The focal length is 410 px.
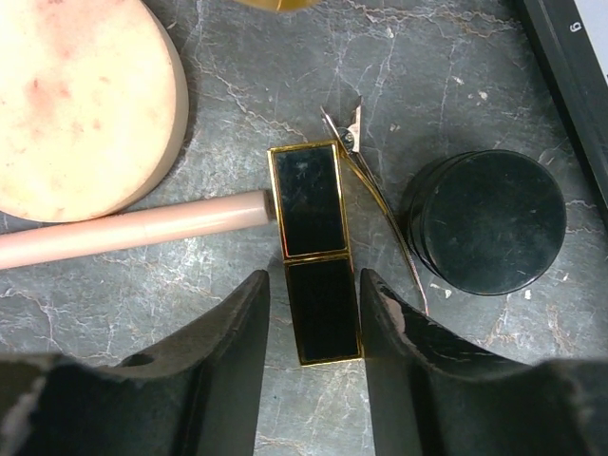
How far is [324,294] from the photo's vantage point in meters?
0.142

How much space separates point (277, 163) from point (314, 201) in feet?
0.057

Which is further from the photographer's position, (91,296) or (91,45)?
(91,296)

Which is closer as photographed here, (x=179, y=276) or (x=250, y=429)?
(x=250, y=429)

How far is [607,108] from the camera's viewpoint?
0.127 meters

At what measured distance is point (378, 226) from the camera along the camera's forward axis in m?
0.155

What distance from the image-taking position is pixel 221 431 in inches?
2.92

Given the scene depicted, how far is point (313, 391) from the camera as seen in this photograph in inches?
6.46

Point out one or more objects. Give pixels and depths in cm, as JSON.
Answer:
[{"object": "black gold-edged rectangular case", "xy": [313, 204], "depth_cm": 13.7}, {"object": "round peach compact", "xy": [47, 104], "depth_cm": 14.1}]

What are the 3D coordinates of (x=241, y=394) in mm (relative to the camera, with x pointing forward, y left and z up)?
(93, 14, -38)

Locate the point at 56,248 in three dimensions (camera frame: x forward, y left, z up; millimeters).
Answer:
(150, 89, -7)

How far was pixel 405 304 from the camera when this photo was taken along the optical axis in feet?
0.350

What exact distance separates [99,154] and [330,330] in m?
0.100

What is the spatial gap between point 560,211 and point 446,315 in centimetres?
5.9

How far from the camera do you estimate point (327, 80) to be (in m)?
0.149

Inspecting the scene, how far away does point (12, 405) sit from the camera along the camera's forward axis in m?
0.032

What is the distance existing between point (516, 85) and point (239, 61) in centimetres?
10.1

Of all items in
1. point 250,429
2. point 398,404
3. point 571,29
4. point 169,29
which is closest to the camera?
point 398,404
